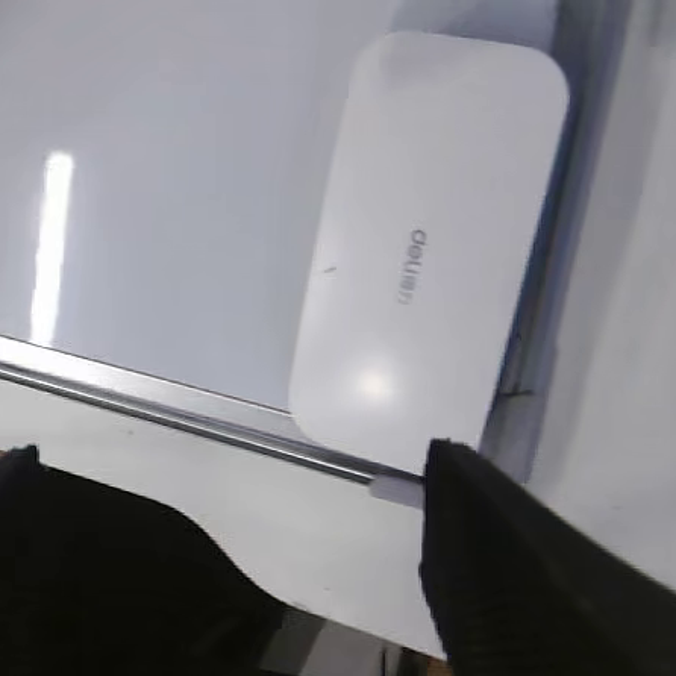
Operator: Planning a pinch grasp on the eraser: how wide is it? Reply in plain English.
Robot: Close to 6.2 centimetres.
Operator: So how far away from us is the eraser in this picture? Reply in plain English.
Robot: Maybe 22.4 centimetres.
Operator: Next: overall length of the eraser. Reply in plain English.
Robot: About 13.1 centimetres.
